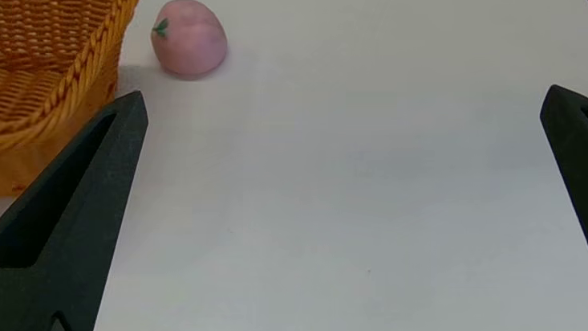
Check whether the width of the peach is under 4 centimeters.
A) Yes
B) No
B
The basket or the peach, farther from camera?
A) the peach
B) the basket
A
